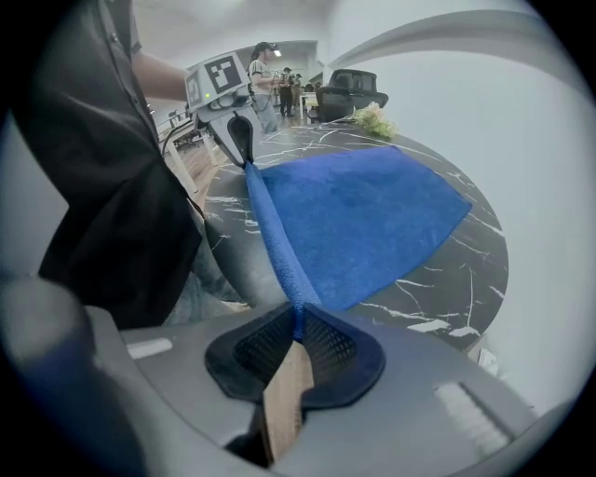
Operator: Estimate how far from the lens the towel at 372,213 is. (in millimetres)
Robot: 196 mm
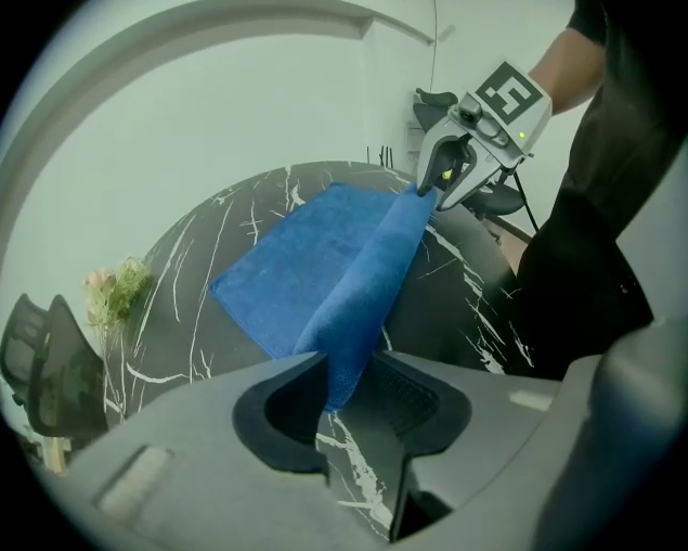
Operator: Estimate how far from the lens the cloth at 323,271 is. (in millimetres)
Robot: 180 mm
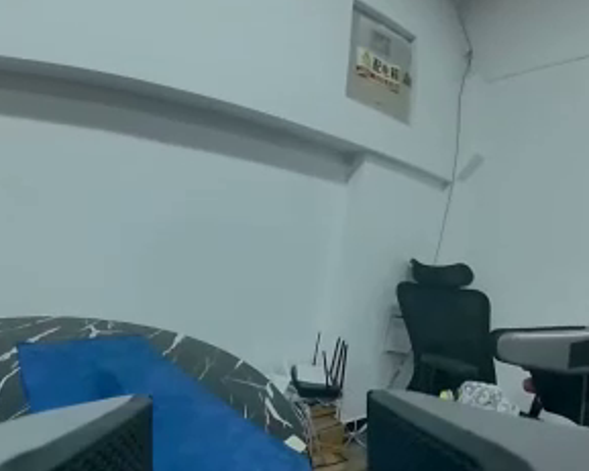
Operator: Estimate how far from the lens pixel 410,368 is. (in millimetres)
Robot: 1588 mm
